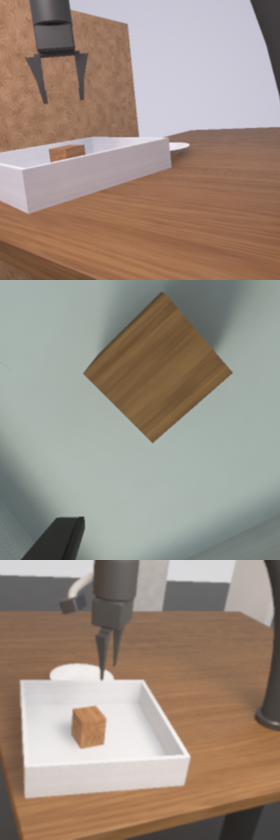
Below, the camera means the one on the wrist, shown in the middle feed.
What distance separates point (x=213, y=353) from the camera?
19.8 cm
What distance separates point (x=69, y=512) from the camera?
29.6 cm
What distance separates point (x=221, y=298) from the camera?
25.0 cm
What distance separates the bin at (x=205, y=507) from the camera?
29.3 cm
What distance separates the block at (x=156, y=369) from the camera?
20.1 cm
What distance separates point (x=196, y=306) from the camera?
25.1 cm
